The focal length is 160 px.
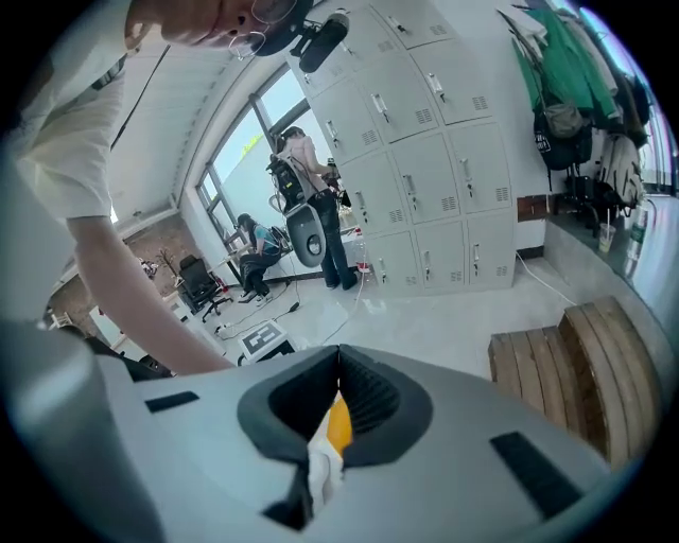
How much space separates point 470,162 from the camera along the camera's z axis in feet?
1.850

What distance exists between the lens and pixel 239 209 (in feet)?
8.410

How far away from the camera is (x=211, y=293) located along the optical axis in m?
2.395

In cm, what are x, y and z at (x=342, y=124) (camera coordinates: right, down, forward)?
(1.8, -80.2, 71.3)

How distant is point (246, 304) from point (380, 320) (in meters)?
2.104

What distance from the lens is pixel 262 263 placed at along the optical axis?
81.55 inches

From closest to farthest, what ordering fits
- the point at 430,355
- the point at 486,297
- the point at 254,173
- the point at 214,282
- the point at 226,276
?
the point at 430,355
the point at 486,297
the point at 254,173
the point at 214,282
the point at 226,276

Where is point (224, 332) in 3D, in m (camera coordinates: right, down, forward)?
(-1.474, 0.826, 1.721)

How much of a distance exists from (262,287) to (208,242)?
2.448 m

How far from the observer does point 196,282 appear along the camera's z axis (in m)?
2.373

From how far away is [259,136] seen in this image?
5.520 feet

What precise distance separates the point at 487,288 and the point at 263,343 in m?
1.238

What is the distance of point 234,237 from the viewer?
3107 mm

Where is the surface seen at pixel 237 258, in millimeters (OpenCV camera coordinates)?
(-1651, -165, 2338)

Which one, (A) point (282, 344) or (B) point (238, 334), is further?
(B) point (238, 334)

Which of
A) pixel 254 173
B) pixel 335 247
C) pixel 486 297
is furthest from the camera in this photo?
pixel 254 173

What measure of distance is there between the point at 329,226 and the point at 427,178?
0.830 metres

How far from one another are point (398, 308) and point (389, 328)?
18.5 cm

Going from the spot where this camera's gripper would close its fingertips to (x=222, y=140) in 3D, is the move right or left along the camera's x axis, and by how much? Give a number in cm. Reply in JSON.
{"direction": "left", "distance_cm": 196.6}

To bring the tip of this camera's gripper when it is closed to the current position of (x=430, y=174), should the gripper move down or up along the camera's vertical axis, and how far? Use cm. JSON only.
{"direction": "up", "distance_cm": 53.4}

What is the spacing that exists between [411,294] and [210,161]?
3.967 m

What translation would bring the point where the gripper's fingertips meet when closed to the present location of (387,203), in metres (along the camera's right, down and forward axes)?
(0.287, -0.429, 0.755)

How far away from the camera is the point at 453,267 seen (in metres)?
0.871

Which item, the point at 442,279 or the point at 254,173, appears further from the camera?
the point at 254,173

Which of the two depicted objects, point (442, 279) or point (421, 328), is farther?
point (442, 279)

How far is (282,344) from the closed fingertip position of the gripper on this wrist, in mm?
126

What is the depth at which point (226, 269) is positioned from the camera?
3.378 metres
